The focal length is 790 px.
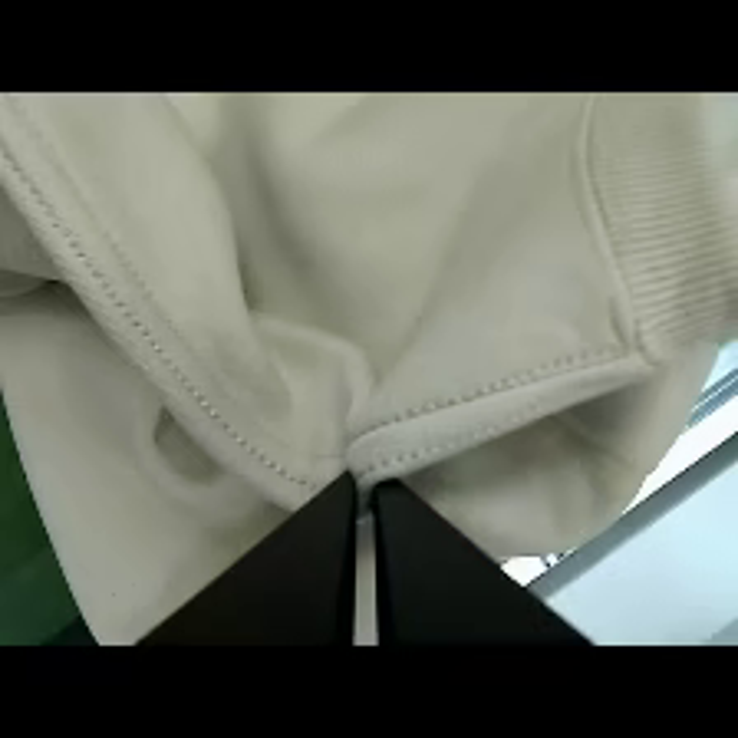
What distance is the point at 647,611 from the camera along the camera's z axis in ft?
1.070

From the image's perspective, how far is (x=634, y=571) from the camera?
0.322m

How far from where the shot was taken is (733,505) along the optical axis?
0.319 meters

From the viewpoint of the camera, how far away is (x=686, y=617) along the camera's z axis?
12.94 inches

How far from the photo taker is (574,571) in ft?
1.047

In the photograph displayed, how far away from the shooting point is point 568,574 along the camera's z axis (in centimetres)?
31.9

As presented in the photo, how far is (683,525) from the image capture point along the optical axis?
1.052 ft

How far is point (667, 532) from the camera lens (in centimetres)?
32.1
